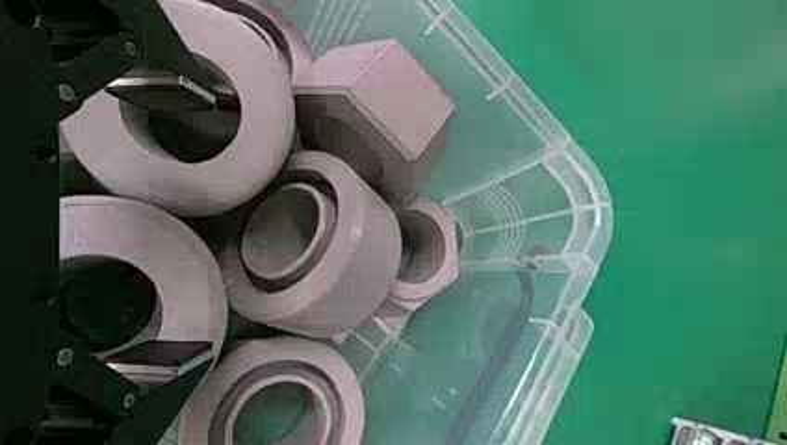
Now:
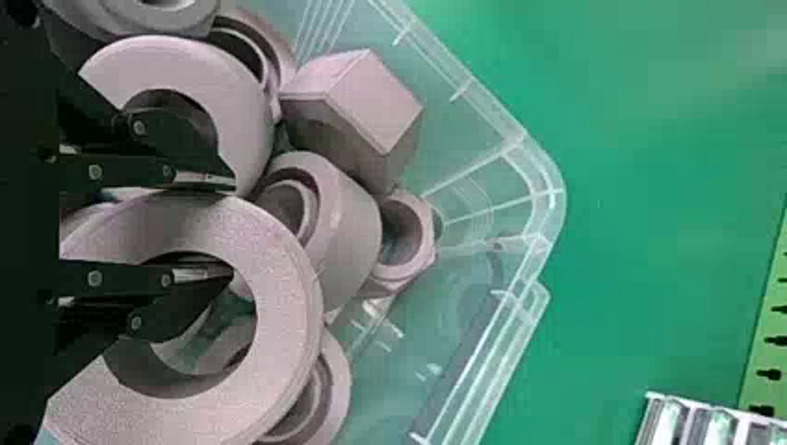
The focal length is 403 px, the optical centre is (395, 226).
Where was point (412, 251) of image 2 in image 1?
[435, 267]
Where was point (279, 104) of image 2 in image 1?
[293, 100]
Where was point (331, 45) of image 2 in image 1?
[350, 35]
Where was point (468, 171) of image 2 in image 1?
[499, 179]
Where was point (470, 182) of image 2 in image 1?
[501, 191]
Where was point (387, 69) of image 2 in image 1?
[415, 62]
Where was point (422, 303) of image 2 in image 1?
[443, 323]
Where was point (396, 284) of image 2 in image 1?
[416, 304]
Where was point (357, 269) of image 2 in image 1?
[374, 286]
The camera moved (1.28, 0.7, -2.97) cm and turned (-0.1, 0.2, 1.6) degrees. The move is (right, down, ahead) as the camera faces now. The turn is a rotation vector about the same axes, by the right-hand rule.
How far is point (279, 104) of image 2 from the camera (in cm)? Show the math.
Match in image 1: (293, 100)
Lens distortion: small
With the camera's turn undone = (293, 100) rotated by (0.1, -0.2, -1.6) degrees = (288, 102)
Parallax in x = 288 - 279 = 9 px, too small to triangulate
Depth by eye ~ 26.4 cm
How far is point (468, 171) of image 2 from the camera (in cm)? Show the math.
Match in image 1: (499, 179)
Lens distortion: small
With the camera's turn undone = (499, 179) rotated by (0.1, -0.2, -1.6) degrees = (496, 175)
Parallax in x = 496 - 468 = 28 px
Pixels from centre = 496 - 395 = 101 px
Depth = (focal length * move right - pixels from centre * move ahead) / parallax = (403 * 1.28 - 101 * (-2.97)) / 28 = (515.84 - (-299.97)) / 28 = 815.81 / 28 = 29.1 cm
